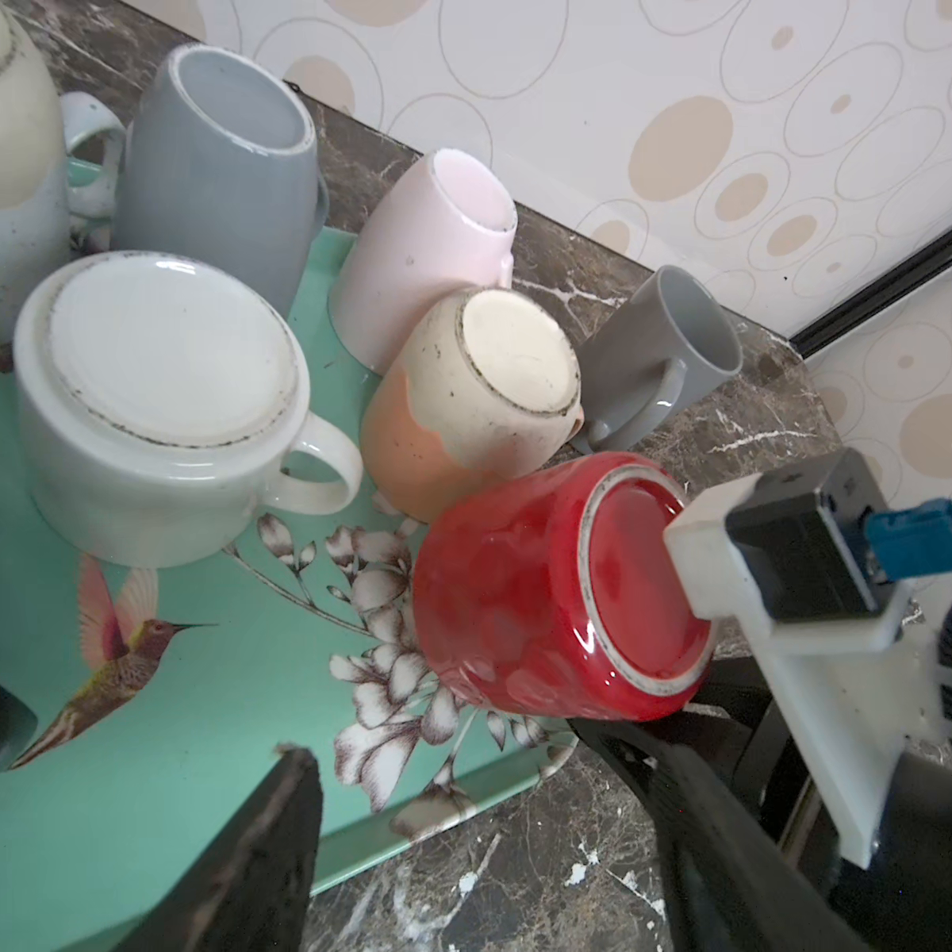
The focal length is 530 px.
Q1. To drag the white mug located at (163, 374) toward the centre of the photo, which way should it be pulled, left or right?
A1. Right.

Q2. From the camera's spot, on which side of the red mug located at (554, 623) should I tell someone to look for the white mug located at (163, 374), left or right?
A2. Left.

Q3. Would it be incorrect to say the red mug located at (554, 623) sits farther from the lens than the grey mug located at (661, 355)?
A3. Yes.

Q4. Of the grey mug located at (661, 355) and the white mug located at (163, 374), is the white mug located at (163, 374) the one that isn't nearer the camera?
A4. No.

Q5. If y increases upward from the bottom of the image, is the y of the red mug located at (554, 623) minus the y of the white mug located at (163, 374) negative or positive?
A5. Negative.

